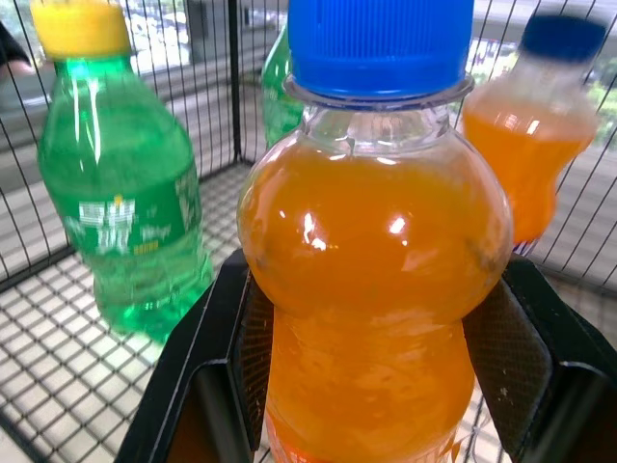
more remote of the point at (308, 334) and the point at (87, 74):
The point at (87, 74)
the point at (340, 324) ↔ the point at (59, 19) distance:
14 cm
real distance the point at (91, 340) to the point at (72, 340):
1 cm
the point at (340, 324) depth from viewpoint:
7 cm
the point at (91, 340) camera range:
22 cm
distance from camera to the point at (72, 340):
22 cm
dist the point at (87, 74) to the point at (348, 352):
14 cm
